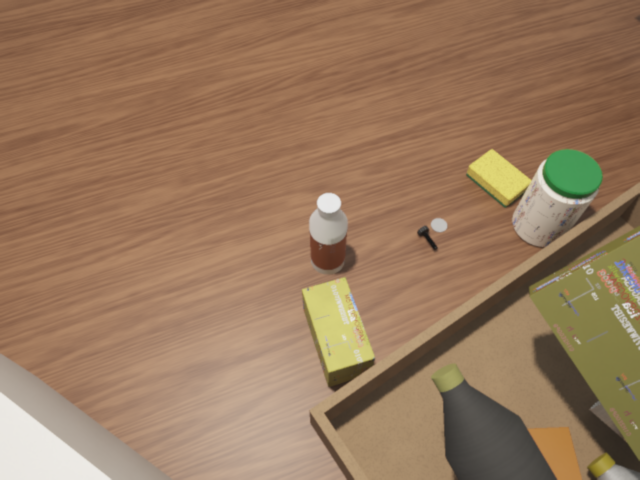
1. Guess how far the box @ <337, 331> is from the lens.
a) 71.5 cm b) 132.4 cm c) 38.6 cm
a) 71.5 cm
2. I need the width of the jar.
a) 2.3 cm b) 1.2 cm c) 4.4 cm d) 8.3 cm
d) 8.3 cm
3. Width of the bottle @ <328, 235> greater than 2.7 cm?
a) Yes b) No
a) Yes
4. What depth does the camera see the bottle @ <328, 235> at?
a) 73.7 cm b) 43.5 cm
a) 73.7 cm
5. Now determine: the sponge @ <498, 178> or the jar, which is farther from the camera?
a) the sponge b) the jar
a) the sponge
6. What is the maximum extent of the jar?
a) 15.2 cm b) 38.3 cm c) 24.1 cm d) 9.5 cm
a) 15.2 cm
